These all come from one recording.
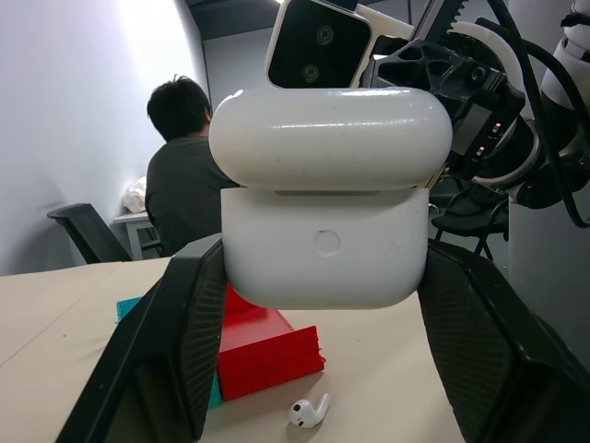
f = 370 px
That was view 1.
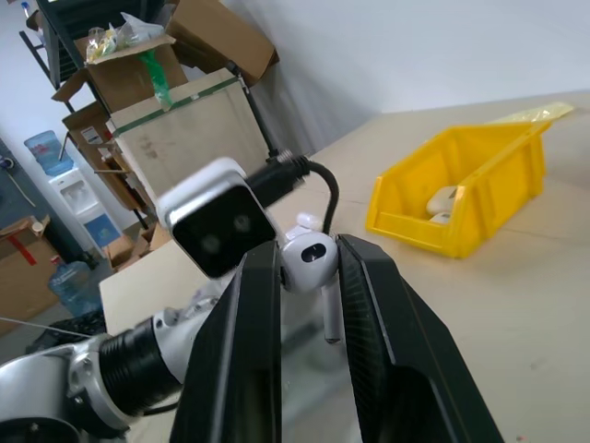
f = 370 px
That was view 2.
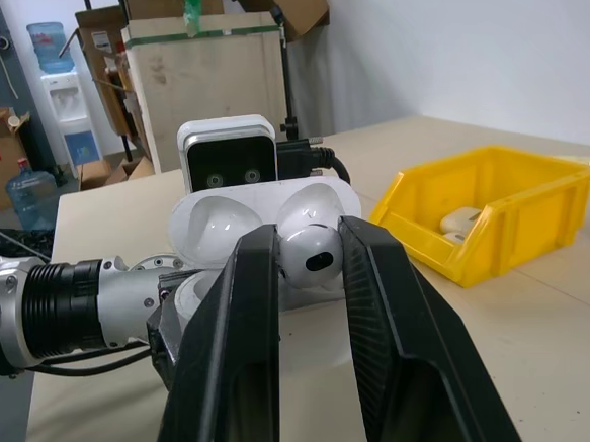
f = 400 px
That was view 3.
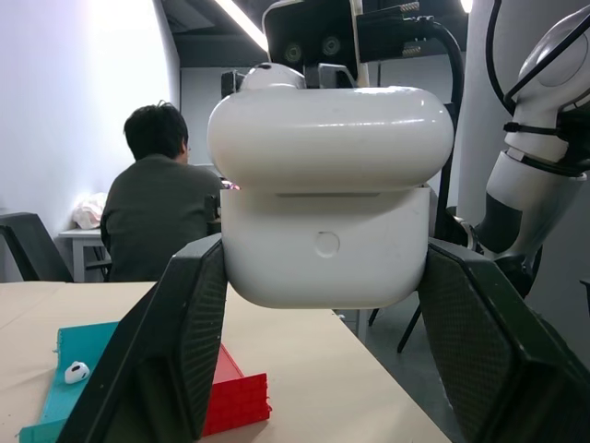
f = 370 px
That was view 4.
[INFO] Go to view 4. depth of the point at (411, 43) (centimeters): 18
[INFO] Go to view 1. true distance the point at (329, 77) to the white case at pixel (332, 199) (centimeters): 12
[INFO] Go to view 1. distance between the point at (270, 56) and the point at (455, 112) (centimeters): 9
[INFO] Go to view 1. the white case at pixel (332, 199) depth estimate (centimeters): 8
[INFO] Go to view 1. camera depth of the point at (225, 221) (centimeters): 9
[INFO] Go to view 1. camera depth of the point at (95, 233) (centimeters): 108
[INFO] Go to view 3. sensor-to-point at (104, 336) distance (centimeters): 24
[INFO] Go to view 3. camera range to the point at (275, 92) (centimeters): 122
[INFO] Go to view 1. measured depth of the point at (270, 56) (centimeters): 18
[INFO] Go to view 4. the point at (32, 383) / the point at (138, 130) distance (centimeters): 90
